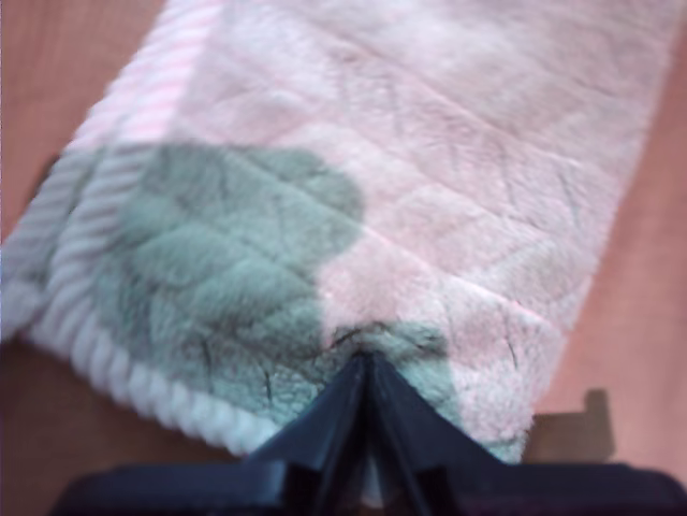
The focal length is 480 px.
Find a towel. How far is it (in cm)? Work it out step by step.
Position in the image: (306, 183)
Edges: (23, 217), (607, 230)
Apparent span = √((607 - 23)² + (230 - 217)²) = 584 px
Real span ≈ 16.3 cm
Depth = focal length × real span / apparent span = 480 × 16.3 / 584 = 13.4 cm
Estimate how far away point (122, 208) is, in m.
0.13
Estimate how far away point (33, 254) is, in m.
0.13
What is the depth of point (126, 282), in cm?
13.0
